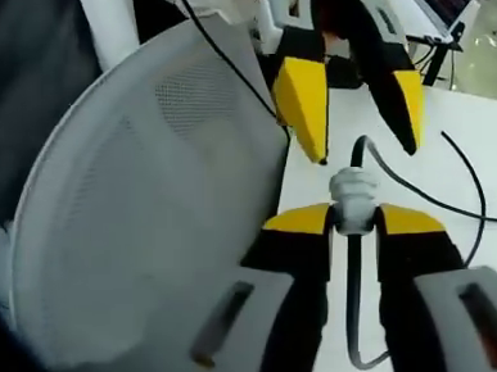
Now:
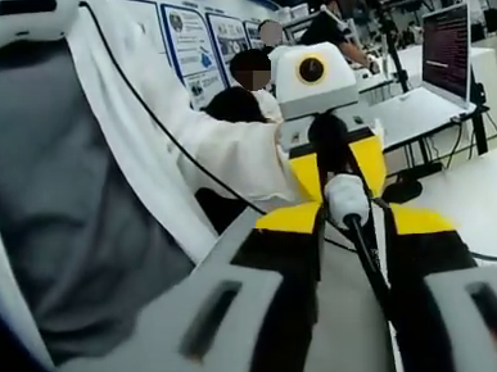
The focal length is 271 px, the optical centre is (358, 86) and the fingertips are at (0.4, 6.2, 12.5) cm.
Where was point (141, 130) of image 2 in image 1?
out of view
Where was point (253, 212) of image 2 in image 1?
[194, 28]
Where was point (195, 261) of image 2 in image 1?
[104, 66]
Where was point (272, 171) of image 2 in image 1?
out of view
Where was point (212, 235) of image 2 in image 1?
[136, 39]
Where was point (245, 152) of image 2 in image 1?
out of view
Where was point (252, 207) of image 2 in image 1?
[193, 20]
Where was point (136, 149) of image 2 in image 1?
out of view
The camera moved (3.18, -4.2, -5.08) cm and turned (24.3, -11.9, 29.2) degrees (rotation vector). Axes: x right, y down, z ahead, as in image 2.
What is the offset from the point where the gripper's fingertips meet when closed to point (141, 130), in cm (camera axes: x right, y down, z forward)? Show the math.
Same point in image 1: out of view, so can't triangulate
Estimated depth ≈ 23.0 cm
Right of the camera ≈ -24.4 cm
Down from the camera ≈ 5.0 cm
From the fingertips = (right, down, depth) − fingertips = (-24.4, 5.0, 23.0) − (0.4, 6.2, 12.5) = (-24.8, -1.2, 10.5) cm
Between the fingers? no
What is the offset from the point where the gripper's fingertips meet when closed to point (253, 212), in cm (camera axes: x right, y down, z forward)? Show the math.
Same point in image 1: (194, 28)
Lens distortion: too large to triangulate
Estimated depth ≈ 30.4 cm
Right of the camera ≈ -13.6 cm
Down from the camera ≈ 16.3 cm
From the fingertips = (right, down, depth) − fingertips = (-13.6, 16.3, 30.4) − (0.4, 6.2, 12.5) = (-14.0, 10.1, 17.9) cm
Between the fingers? no
